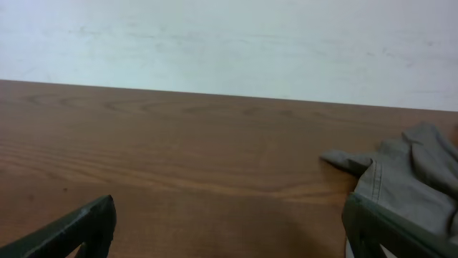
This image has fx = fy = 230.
Along the approach direction, how far is the grey garment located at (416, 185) past the fingertips in centimetres? Format: JSON
Answer: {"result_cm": 16}
gripper has to go right for the grey garment? Format: JSON
Answer: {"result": true}
